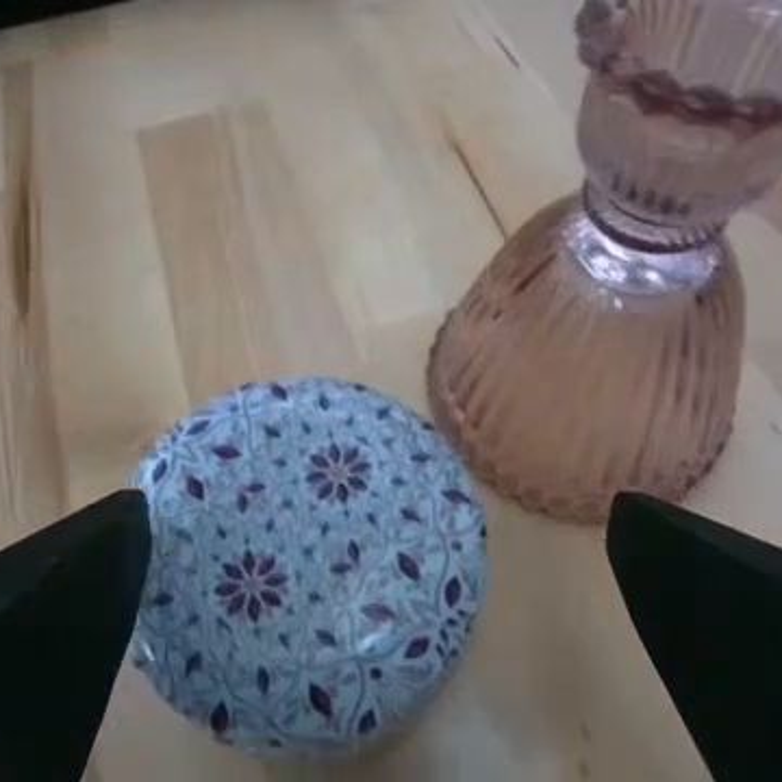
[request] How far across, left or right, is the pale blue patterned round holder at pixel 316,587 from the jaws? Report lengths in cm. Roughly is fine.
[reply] I'd say 1 centimetre to the left.
